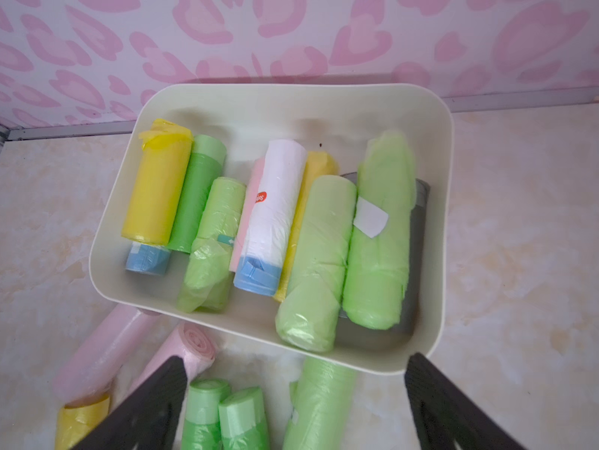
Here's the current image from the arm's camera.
If the arm adds an item to the left end of the row formed by the yellow roll at column 167, row 141 and the pale green roll at column 307, row 316, which one does it go next to, the yellow roll at column 167, row 141 or the pale green roll at column 307, row 316?
a) the pale green roll
b) the yellow roll
b
Suppose the photo is turned upside down. Does the yellow roll at column 167, row 141 end up nearer the bottom than the pale green roll at column 307, row 316?
a) no
b) yes
b
With y measured upward from the image's bottom edge, is the y of the pink roll at column 82, row 380 less than the y of the yellow roll at column 167, row 141?
a) yes
b) no
a
Which appears later when sweeping across the photo from left to right, the pale green roll at column 307, row 316 or the yellow roll at column 167, row 141?
a) the yellow roll
b) the pale green roll
b
